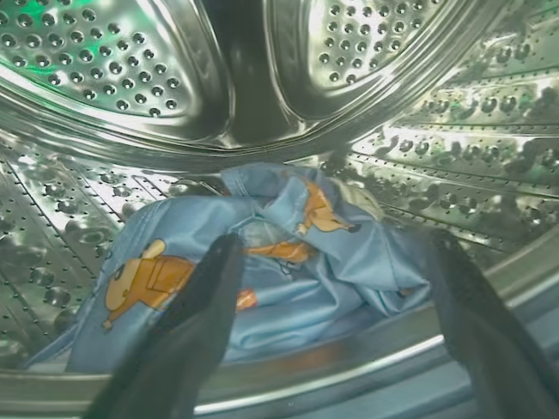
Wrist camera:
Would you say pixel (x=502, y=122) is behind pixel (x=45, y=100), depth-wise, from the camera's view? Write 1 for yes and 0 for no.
0

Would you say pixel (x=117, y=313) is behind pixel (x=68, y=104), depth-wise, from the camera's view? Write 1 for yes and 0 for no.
0

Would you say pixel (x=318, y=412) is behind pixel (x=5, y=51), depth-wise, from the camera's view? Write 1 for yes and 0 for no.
0

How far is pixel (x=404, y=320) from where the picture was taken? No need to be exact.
0.18 m

